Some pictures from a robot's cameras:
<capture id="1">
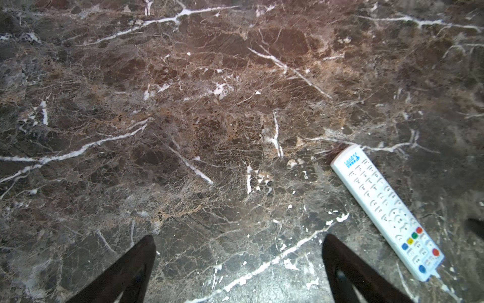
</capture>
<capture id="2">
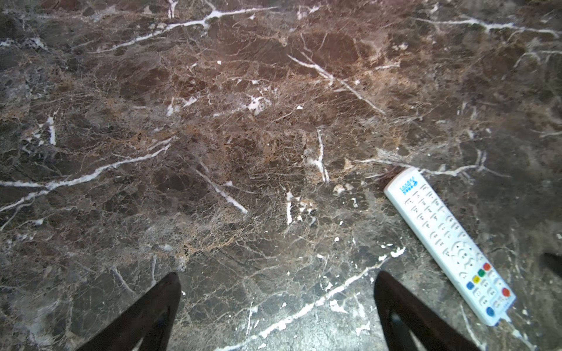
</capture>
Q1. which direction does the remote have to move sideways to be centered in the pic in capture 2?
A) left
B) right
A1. A

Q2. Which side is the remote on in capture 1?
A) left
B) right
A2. B

